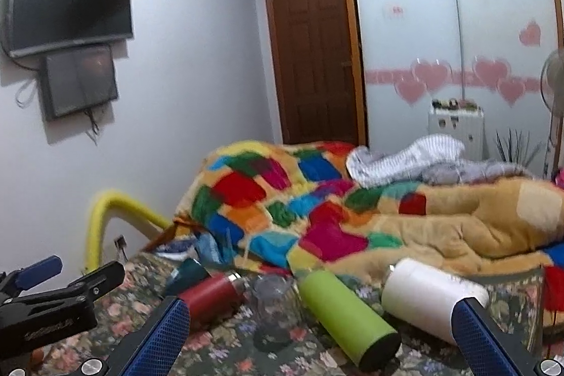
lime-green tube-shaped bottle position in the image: (x=353, y=319)
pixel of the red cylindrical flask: (x=214, y=294)
